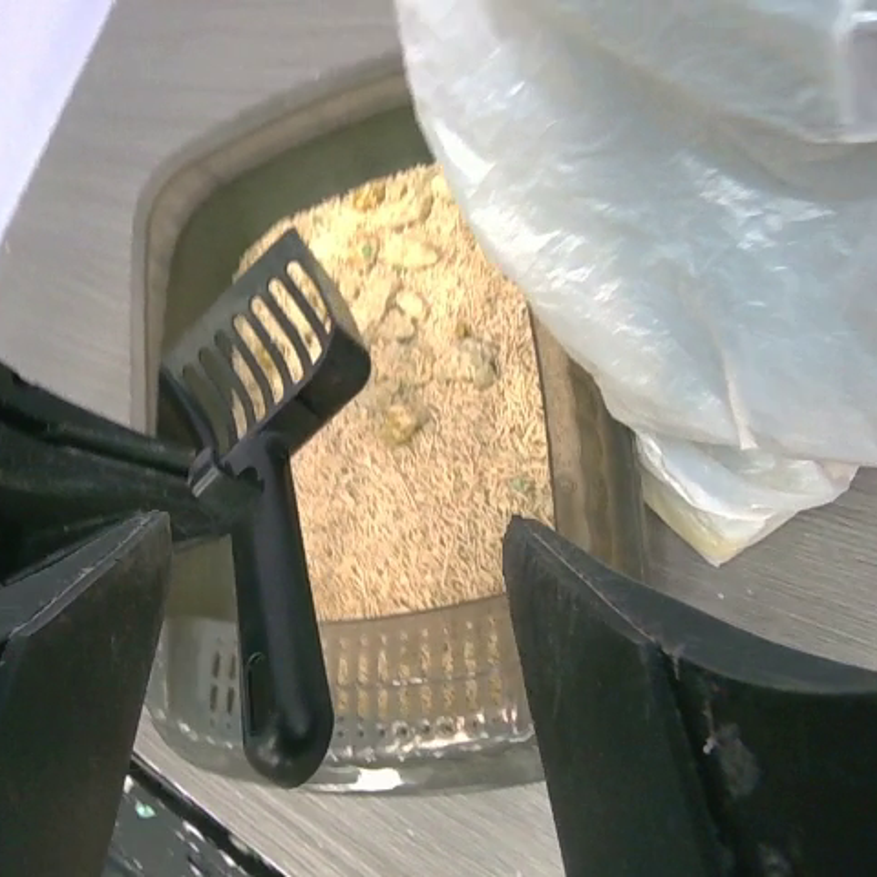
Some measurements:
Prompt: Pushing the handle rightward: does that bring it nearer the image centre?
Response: yes

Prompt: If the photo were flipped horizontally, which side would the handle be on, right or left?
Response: right

